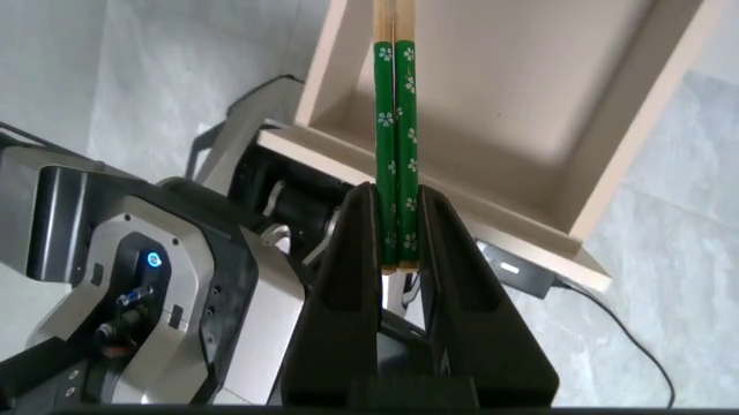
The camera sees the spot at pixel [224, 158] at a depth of 0.785 meters.
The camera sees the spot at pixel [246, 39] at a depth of 0.979 meters.
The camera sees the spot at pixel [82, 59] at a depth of 1.052 meters.
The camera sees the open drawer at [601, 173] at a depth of 0.384 meters.
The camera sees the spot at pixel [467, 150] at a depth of 0.539 meters.
